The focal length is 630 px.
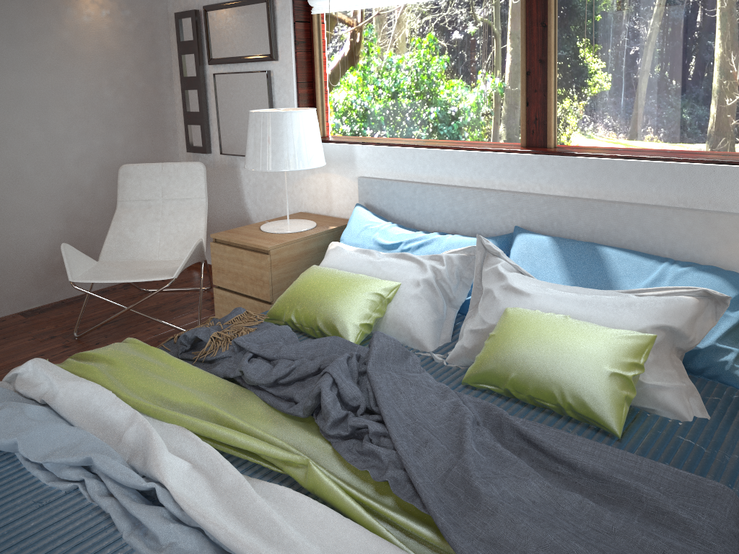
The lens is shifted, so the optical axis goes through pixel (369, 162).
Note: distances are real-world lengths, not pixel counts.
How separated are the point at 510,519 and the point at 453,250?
1330 millimetres

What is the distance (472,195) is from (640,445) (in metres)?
1.33

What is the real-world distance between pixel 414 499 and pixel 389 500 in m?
0.09

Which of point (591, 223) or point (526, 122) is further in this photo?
point (526, 122)

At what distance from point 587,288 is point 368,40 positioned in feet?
5.79

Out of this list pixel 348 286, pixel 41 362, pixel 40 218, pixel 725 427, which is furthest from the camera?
pixel 40 218

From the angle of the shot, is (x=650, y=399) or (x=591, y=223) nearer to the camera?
(x=650, y=399)

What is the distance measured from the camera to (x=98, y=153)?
385 cm

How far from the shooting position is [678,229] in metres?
2.22

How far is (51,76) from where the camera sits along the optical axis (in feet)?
11.8

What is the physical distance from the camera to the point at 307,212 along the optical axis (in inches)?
139

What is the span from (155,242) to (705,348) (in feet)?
9.03

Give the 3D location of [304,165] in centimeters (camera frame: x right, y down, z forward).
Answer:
(-31, 1, 296)

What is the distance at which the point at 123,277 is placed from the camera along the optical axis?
311 cm

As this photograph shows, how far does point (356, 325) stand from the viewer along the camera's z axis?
7.20ft

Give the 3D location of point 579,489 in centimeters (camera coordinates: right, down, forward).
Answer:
(42, 65, 126)

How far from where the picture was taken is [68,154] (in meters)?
3.71

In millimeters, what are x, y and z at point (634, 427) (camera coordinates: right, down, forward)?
(700, 698, 1661)

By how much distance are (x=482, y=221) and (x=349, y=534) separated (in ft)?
5.48

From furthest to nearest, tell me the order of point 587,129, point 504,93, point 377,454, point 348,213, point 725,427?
point 348,213 > point 504,93 > point 587,129 > point 725,427 > point 377,454

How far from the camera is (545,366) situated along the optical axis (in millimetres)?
1734

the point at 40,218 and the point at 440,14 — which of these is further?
the point at 40,218

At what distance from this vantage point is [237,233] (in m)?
3.06
